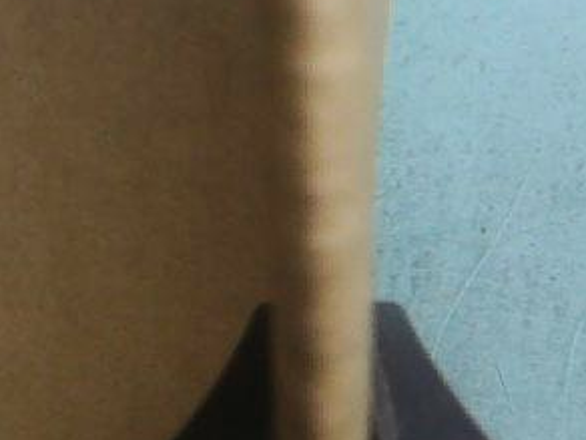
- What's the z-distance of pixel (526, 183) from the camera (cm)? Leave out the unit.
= 39.0
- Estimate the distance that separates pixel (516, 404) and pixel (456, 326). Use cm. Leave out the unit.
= 3.4
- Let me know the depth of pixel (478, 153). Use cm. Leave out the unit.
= 39.5
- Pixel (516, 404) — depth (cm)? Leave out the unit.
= 36.6
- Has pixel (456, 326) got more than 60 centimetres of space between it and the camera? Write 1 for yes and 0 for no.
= 0
